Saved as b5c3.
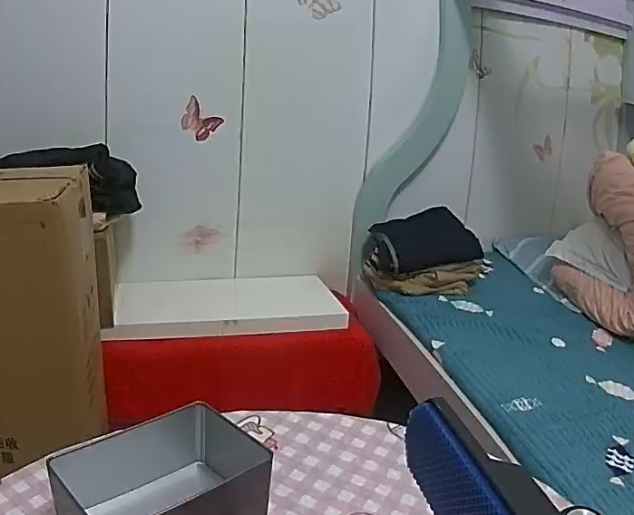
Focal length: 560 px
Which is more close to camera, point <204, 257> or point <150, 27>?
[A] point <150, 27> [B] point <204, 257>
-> [A] point <150, 27>
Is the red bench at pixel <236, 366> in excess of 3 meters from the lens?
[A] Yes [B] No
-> [B] No
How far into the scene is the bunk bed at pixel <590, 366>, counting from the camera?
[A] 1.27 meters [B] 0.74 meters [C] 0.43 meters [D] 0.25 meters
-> [A] 1.27 meters
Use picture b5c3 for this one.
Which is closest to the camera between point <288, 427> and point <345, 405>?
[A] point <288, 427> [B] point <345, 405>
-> [A] point <288, 427>
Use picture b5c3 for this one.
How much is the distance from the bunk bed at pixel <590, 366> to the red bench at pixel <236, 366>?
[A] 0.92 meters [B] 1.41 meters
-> [A] 0.92 meters
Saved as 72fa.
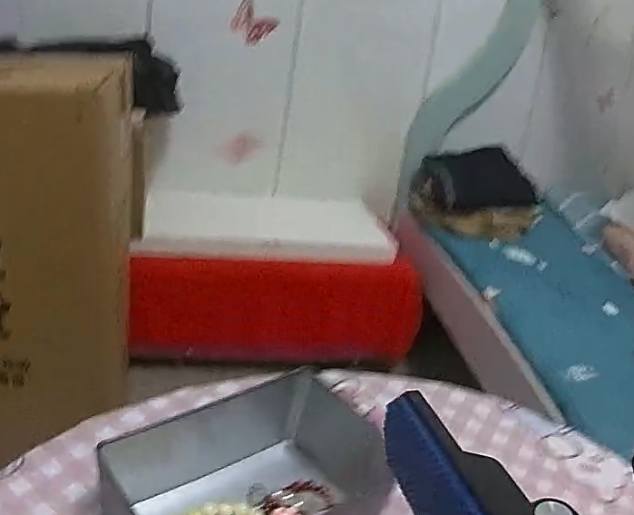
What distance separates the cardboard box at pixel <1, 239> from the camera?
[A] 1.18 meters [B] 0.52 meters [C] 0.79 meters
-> [C] 0.79 meters
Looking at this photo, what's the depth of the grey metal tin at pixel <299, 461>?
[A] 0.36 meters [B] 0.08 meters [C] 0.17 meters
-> [A] 0.36 meters
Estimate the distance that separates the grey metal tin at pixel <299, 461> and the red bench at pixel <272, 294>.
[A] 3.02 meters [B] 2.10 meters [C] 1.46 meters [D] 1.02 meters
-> [D] 1.02 meters
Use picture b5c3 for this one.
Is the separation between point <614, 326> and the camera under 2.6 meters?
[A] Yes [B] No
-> [A] Yes
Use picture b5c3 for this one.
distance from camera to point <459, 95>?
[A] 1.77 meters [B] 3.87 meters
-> [A] 1.77 meters
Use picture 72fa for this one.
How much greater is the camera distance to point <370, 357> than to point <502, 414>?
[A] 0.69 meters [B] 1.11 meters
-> [B] 1.11 meters
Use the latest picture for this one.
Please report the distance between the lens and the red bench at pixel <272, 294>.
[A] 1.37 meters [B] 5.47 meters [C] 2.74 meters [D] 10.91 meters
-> [A] 1.37 meters
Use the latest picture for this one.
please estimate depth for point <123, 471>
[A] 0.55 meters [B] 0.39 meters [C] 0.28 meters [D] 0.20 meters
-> [C] 0.28 meters
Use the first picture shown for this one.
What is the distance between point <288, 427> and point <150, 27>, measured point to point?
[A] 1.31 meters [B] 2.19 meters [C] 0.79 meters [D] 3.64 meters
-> [A] 1.31 meters
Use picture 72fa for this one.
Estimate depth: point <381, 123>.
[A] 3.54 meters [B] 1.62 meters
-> [B] 1.62 meters
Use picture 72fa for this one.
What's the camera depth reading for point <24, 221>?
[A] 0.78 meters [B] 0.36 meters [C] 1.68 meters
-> [A] 0.78 meters
